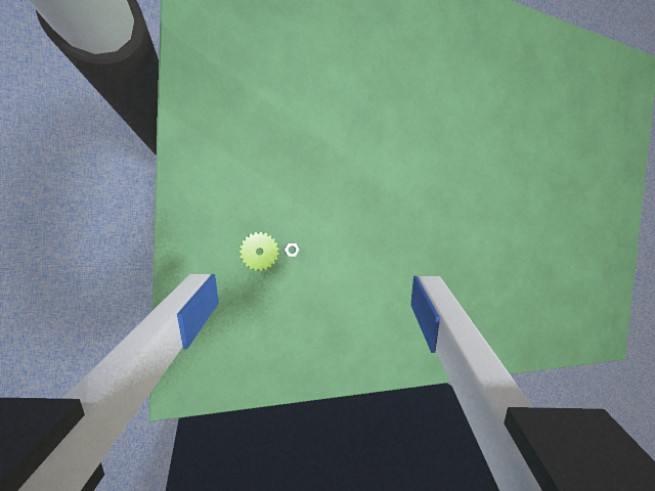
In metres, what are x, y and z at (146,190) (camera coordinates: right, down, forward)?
(-0.627, -0.190, 1.112)

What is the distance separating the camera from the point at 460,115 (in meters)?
0.484

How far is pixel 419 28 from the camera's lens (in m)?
0.451

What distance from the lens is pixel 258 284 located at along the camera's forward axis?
40.2 centimetres

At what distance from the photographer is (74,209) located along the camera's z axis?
3.435 ft

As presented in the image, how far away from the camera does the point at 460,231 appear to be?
499 millimetres

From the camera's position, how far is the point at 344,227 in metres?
0.435

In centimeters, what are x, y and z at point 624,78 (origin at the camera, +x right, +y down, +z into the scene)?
(55.7, -31.3, 60.0)

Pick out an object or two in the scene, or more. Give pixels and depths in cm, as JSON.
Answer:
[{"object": "gear", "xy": [251, 251], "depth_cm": 38.8}, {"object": "nut", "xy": [295, 252], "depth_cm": 40.6}]

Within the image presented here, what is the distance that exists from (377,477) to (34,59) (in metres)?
1.507

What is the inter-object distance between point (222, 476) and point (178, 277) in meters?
0.553

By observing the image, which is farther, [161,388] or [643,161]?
[643,161]

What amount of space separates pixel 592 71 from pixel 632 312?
225.1 cm

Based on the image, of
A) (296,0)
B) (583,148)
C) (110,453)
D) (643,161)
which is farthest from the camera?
(110,453)

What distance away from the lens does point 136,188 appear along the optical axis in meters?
1.101

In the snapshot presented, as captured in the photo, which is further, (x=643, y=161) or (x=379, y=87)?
(x=643, y=161)

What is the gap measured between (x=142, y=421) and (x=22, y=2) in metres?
1.409

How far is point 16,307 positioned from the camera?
1016mm
